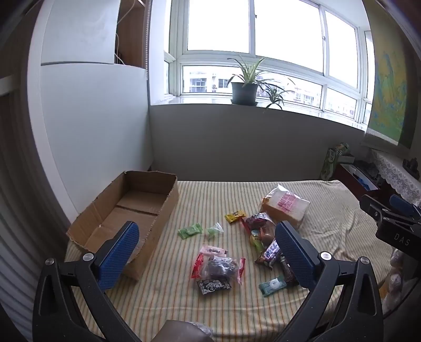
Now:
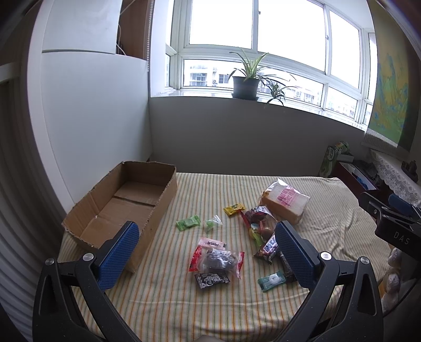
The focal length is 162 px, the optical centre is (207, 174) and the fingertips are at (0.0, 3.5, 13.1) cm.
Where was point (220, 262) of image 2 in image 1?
[221, 268]
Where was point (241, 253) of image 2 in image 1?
[242, 259]
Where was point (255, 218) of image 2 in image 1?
[255, 225]
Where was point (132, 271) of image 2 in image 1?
[136, 279]
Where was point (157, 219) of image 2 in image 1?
[159, 228]
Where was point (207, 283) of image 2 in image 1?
[209, 289]
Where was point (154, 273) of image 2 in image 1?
[157, 280]
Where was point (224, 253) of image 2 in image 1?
[225, 260]
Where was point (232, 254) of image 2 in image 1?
[233, 261]
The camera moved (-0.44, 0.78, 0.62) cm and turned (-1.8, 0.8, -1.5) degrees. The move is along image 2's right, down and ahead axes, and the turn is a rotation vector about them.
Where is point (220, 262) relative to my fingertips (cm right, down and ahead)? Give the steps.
Match in image 1: (221, 268)
Lens distortion: too large to triangulate
Estimated depth ≈ 21.9 cm
Right of the camera ≈ 1.9 cm
Down from the camera ≈ 13.2 cm
From the fingertips = (right, down, depth) - fingertips = (1.9, 13.2, 21.9) - (0.0, 3.5, 13.1) = (1.9, 9.7, 8.8) cm
Between the fingers? no
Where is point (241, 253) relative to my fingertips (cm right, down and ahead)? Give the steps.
Match in image 1: (242, 259)
Lens distortion: too large to triangulate
Estimated depth ≈ 25.0 cm
Right of the camera ≈ 5.8 cm
Down from the camera ≈ 13.5 cm
From the fingertips = (right, down, depth) - fingertips = (5.8, 13.5, 25.0) - (0.0, 3.5, 13.1) = (5.8, 10.0, 11.9) cm
Between the fingers? no
